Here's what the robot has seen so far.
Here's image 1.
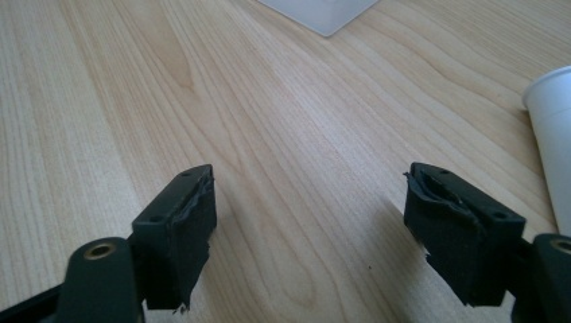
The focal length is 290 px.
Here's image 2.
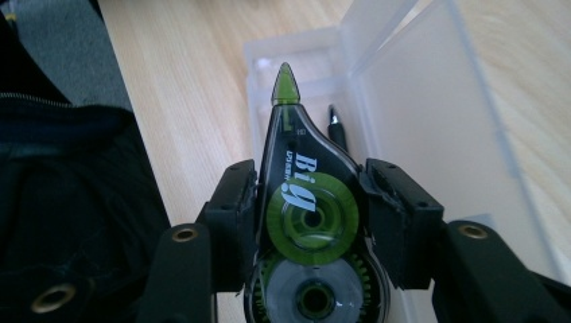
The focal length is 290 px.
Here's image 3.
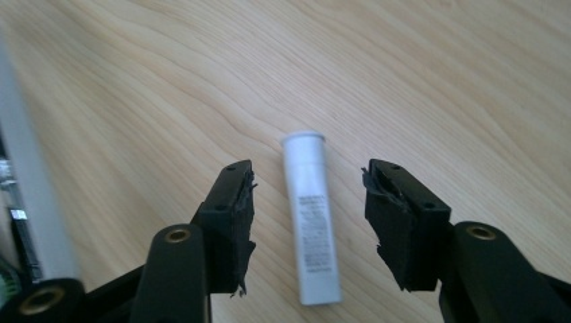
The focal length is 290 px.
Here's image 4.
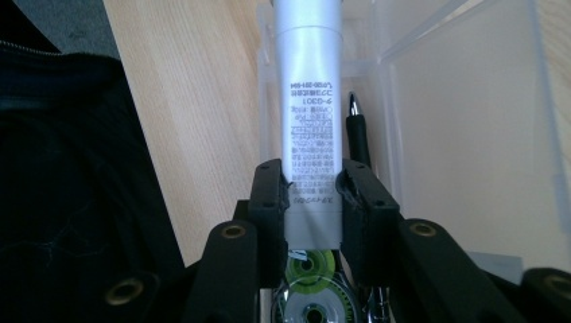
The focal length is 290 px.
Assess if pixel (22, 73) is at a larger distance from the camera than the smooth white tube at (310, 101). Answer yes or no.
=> yes
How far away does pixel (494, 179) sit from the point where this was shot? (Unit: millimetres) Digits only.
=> 174
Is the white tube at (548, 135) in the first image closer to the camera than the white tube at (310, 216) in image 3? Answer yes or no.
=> yes
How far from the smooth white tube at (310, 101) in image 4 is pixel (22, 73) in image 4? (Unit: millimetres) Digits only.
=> 276
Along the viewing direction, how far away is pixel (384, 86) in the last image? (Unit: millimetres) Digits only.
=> 187
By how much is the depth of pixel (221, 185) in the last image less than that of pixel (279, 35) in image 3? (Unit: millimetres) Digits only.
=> 29
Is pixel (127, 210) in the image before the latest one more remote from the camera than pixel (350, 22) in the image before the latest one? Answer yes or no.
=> no
